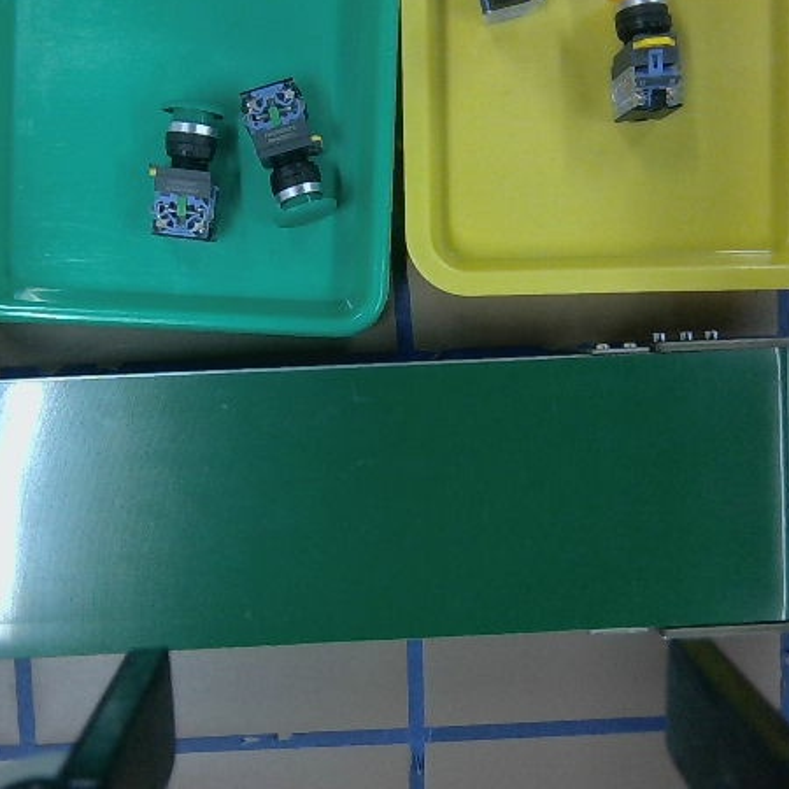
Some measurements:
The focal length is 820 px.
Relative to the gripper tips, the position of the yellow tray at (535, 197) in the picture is higher.
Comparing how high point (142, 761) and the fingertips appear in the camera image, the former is lower.
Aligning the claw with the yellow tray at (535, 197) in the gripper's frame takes 0.10m to the right and 0.12m up.
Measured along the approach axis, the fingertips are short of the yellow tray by 0.35m.
